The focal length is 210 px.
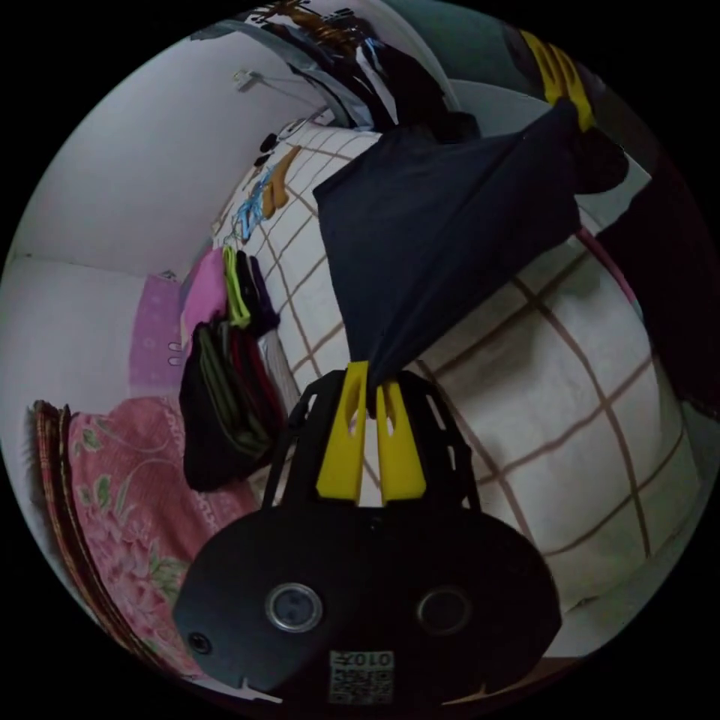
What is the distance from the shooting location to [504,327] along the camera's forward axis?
26.4 centimetres

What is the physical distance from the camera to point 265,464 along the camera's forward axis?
1.271 feet

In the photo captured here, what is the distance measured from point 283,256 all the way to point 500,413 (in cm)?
65.7

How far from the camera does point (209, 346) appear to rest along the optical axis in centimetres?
36.1

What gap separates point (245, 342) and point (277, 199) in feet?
1.932

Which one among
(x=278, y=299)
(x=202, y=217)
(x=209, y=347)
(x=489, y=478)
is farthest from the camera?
(x=202, y=217)

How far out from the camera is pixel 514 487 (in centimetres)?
23.9

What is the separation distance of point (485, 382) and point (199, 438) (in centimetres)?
56.5

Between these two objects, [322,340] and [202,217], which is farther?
[202,217]

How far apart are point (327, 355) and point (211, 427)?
0.919 ft

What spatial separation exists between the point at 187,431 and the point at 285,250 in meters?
0.565

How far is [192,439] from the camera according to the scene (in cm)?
37.7

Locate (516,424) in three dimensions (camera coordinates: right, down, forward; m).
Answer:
(0.217, 0.082, 0.250)

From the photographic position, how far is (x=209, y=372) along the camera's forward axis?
33.4 cm

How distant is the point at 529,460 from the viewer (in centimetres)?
23.3

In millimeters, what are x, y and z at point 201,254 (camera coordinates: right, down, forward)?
(-1152, -788, 1085)

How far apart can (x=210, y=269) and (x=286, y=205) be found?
0.351 metres

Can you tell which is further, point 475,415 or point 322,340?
point 322,340

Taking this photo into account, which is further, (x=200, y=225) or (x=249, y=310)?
(x=200, y=225)

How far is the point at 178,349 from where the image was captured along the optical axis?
105.3 cm

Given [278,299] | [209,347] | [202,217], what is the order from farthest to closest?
[202,217] → [278,299] → [209,347]

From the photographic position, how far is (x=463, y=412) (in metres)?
0.292

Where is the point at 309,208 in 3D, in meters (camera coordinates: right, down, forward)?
(-0.165, -0.469, 0.506)
